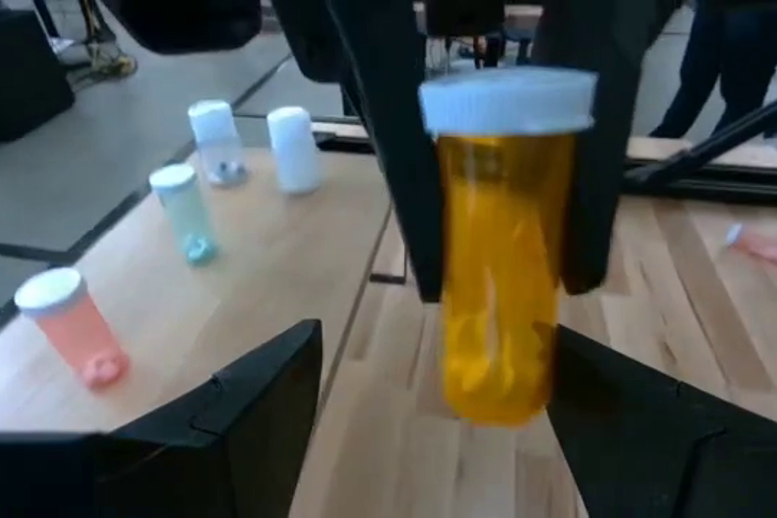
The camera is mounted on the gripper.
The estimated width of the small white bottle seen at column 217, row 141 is three centimetres.
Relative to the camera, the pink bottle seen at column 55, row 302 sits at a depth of twenty centimetres.
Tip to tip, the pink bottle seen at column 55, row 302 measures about seven centimetres.
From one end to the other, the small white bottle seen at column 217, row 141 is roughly seven centimetres.
